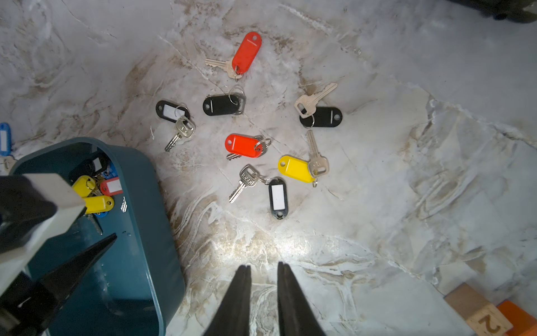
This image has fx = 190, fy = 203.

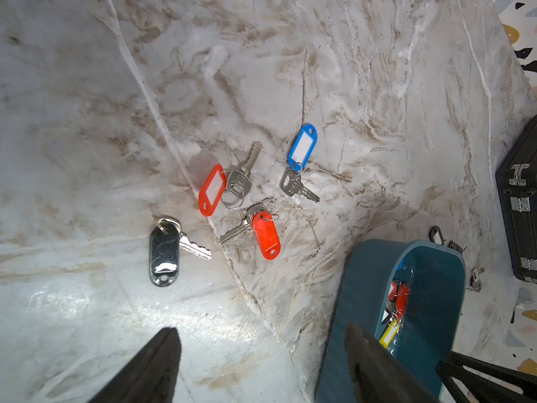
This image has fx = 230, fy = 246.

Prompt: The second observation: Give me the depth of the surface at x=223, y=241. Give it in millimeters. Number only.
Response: 202

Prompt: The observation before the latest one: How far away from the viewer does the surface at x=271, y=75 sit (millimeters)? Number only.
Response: 229

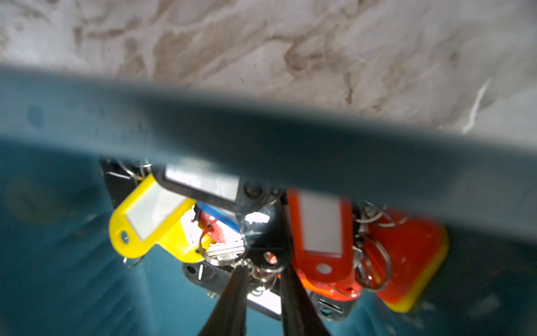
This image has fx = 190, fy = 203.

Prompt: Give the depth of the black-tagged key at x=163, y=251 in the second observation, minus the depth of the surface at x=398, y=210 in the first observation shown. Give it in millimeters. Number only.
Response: -43

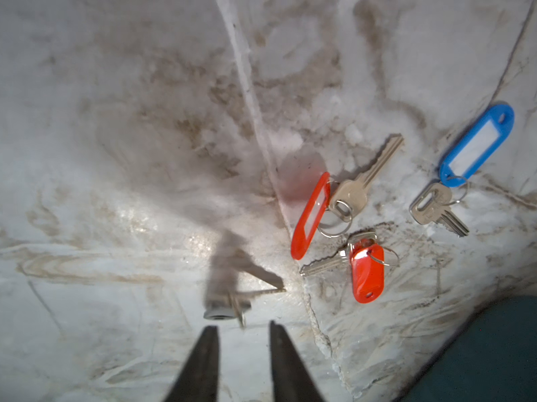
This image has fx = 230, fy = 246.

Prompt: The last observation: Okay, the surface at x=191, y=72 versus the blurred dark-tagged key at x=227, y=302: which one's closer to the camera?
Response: surface at x=191, y=72

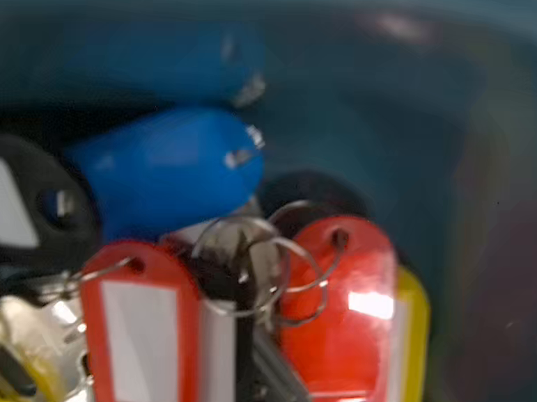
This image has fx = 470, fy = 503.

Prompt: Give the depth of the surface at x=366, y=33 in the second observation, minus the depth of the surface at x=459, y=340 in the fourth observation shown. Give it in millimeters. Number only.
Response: 63

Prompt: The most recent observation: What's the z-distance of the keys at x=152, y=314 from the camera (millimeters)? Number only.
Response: 76

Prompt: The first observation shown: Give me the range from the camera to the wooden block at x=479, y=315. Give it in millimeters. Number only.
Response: 187

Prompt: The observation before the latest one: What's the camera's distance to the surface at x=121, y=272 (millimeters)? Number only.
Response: 122

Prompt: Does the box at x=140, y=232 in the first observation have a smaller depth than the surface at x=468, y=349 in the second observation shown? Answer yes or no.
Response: Yes

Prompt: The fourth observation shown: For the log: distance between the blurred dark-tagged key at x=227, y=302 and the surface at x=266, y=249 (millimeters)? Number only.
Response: 43

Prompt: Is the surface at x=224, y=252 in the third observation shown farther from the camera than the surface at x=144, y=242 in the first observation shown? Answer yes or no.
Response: No

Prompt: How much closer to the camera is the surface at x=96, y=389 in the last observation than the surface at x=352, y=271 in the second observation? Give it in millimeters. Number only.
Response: 177

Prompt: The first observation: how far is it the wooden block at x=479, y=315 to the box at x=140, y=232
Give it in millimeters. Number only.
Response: 353

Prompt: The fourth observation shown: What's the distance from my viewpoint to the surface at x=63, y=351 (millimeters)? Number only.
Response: 130

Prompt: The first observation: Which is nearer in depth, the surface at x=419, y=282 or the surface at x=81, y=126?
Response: surface at x=419, y=282

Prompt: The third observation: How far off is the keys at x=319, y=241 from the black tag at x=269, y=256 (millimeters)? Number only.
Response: 23

